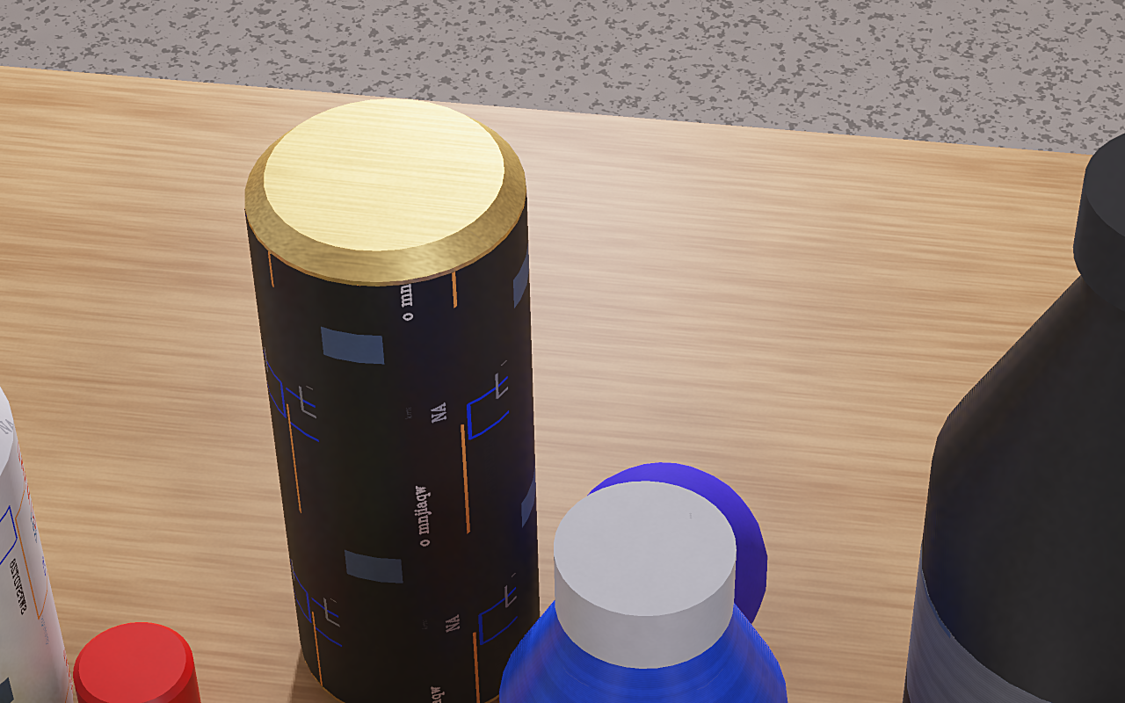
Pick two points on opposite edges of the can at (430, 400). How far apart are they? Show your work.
Physical size: about 5.2 cm
Edges: (270, 405), (532, 397)
Apparent size = sqrt((532 - 270)^2 + (405 - 397)^2) = 262 px
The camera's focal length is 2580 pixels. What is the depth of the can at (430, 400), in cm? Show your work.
Depth = focal length * physical size / apparent size = 2580 * 5.2 / 262 = 51.2 cm
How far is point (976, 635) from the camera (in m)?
0.409
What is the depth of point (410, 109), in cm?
49.5
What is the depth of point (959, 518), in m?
0.403
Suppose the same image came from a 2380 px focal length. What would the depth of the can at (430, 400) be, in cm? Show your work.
Depth = focal length * physical size / apparent size = 2380 * 5.2 / 262 = 47.2 cm
